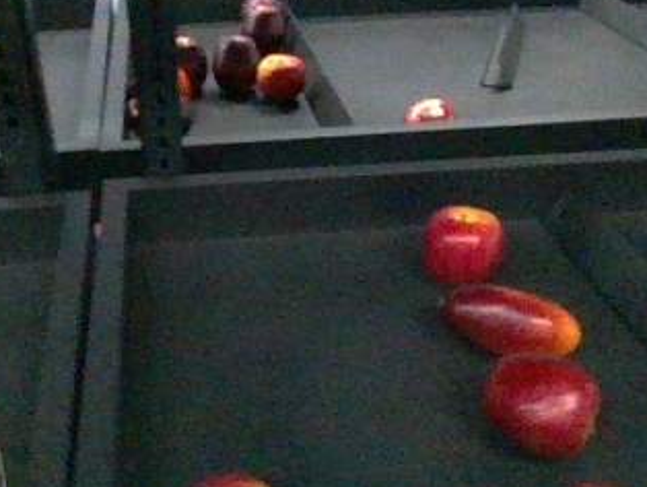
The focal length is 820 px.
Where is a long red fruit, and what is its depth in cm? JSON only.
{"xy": [512, 322], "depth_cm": 75.0}
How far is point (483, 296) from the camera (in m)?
0.776
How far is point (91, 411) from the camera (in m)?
0.597
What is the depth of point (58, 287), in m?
0.742
